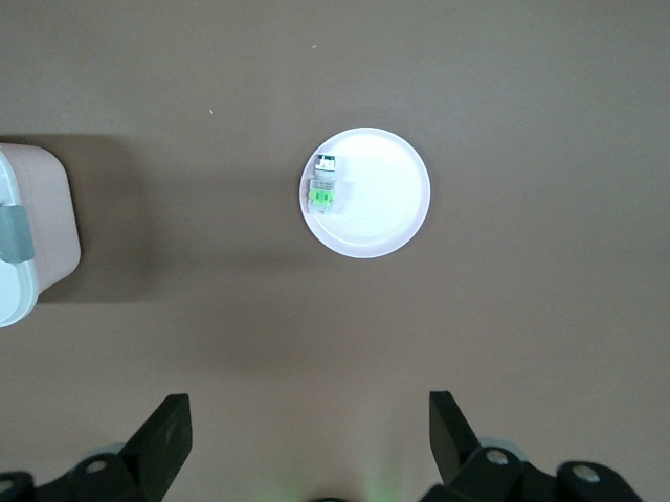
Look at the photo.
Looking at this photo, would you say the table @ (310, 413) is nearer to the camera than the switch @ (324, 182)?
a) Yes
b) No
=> b)
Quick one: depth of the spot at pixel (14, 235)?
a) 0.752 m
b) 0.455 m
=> b)
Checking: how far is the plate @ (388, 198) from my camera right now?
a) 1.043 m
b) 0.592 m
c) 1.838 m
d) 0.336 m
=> b)
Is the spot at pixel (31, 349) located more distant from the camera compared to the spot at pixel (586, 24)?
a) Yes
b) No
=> a)
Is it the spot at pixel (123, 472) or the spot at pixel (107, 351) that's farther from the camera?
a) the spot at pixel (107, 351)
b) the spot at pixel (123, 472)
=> a)
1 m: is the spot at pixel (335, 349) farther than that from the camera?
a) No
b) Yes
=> a)
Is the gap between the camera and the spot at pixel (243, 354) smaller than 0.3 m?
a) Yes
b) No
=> b)
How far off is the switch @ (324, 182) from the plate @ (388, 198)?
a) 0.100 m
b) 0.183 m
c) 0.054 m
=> a)
